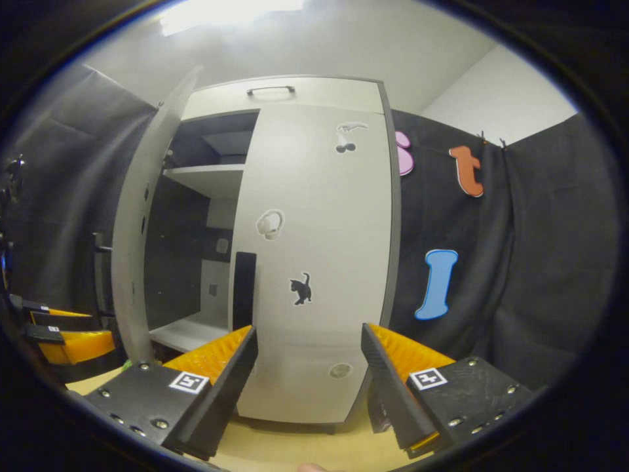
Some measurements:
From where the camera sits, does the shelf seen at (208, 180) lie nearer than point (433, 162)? Yes
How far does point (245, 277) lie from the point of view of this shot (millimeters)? Around 279 millimeters
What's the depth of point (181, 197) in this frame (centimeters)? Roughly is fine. Around 50 centimeters
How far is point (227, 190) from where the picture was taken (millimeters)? Around 570 millimeters
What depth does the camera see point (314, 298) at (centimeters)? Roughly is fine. Around 30 centimeters
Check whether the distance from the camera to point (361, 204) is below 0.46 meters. Yes
